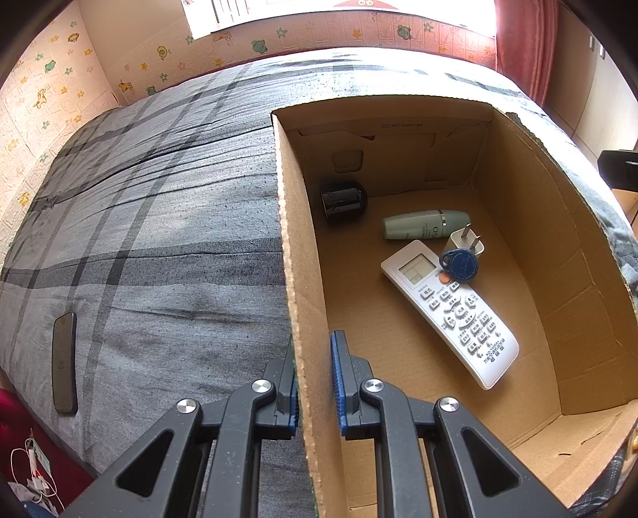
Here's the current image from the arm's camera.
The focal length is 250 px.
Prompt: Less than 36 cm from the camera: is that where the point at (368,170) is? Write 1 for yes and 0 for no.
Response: 1

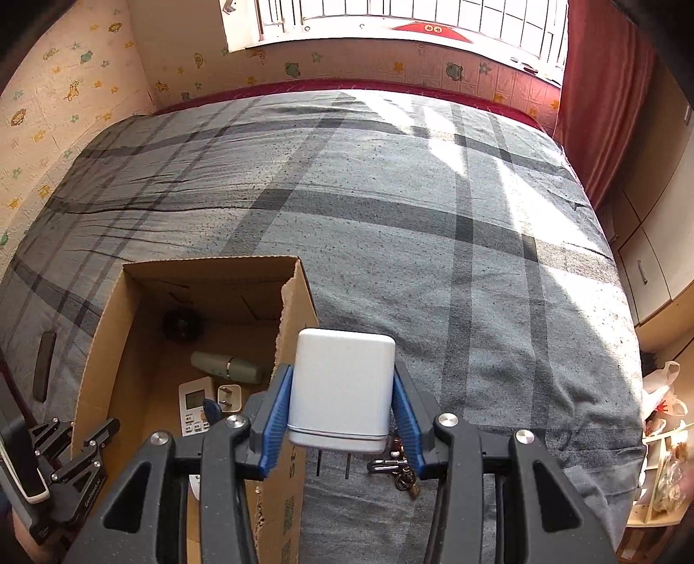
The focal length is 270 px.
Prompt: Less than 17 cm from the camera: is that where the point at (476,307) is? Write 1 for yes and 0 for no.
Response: 0

